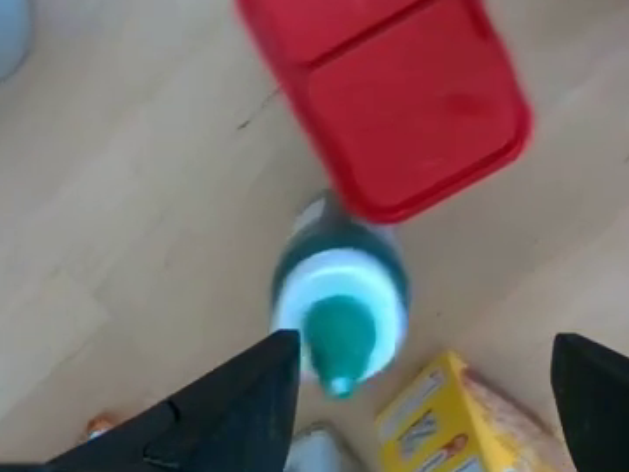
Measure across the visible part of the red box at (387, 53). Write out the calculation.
Physical size: about 4.5 cm
Opposite edges: (290, 102), (481, 7)
Size in pixels = sqrt((481 - 290)^2 + (102 - 7)^2) = 213 px
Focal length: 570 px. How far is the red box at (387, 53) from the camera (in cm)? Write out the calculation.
Depth = focal length * physical size / size in pixels = 570 * 4.5 / 213 = 12.0 cm
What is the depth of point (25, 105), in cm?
19.5
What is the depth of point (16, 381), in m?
0.221
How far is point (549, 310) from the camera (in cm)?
22.4
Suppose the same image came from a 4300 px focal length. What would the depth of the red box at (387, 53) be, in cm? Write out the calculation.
Depth = focal length * physical size / size in pixels = 4300 * 4.5 / 213 = 90.8 cm
